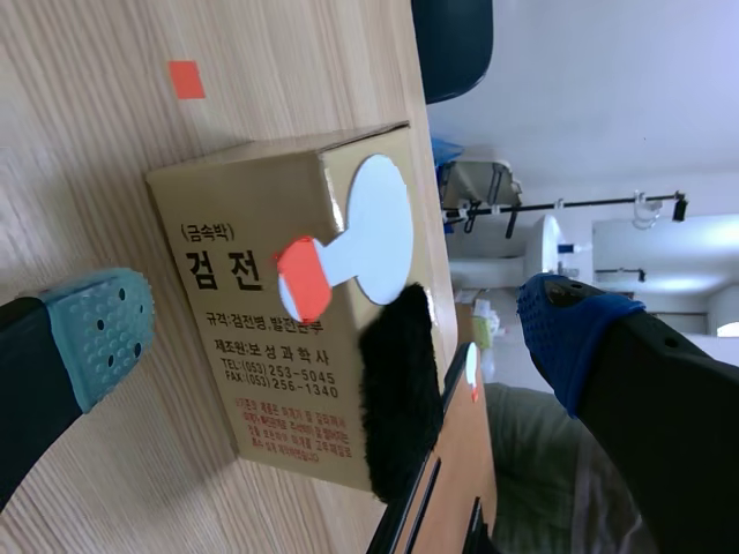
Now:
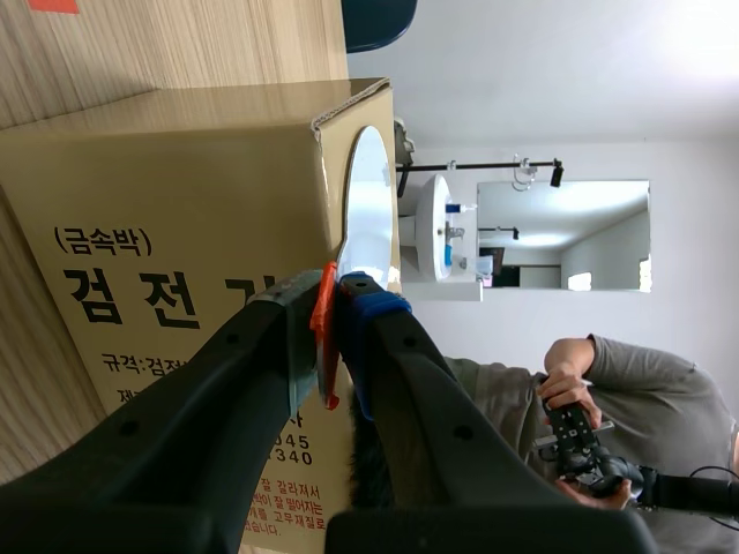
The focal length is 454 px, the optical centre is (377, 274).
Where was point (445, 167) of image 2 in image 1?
[552, 206]
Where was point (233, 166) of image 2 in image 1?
[274, 178]
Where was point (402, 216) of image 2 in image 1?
[511, 257]
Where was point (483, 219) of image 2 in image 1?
[602, 261]
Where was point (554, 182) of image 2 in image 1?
[678, 217]
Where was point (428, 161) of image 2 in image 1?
[537, 200]
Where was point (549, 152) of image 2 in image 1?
[672, 186]
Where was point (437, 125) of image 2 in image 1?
[545, 165]
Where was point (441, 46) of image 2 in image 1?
[543, 88]
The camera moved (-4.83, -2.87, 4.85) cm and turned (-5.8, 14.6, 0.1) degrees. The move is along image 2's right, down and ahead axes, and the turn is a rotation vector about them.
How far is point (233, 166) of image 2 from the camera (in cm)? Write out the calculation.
In image 1: (274, 178)
Lens distortion: small
Corrected for the turn = (274, 178) rotated by (5.8, -14.6, -0.1) degrees = (136, 116)
Parallax in x = 136 - 233 = -97 px
Pixels from centre = 136 - 377 = -241 px
Depth = (focal length · move right - pixels from centre · move ahead) / parallax = (454 · (-4.83) - (-241) · 4.85) / (-97) = (-2192.82 - (-1168.85)) / (-97) = -1023.97 / (-97) = 10.6 cm
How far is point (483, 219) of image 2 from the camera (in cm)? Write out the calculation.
In image 1: (602, 261)
Lens distortion: small
Corrected for the turn = (602, 261) rotated by (5.8, -14.6, -0.1) degrees = (473, 217)
Parallax in x = 473 - 483 = -10 px
Pixels from centre = 473 - 377 = 96 px
Depth = (focal length · move right - pixels from centre · move ahead) / parallax = (454 · (-4.83) - 96 · 4.85) / (-10) = (-2192.82 - 465.6) / (-10) = -2658.42 / (-10) = 265.8 cm
